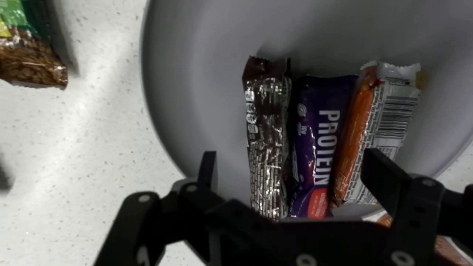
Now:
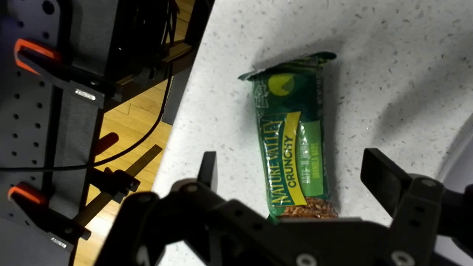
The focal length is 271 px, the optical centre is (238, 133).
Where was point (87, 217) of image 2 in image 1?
out of view
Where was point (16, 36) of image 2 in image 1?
out of view
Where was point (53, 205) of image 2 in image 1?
out of view
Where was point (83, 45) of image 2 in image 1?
out of view
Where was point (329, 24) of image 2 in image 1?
out of view
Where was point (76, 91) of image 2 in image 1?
out of view
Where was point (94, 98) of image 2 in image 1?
out of view
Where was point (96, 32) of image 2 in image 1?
out of view
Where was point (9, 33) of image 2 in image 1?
out of view
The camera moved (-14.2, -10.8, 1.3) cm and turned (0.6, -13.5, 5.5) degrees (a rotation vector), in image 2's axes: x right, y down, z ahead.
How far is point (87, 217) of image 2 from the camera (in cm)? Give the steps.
Same point in image 1: out of view, so can't triangulate
Depth by eye ≈ 36.3 cm
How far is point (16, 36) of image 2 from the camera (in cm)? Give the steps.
Same point in image 1: out of view, so can't triangulate
Depth by eye ≈ 26.6 cm
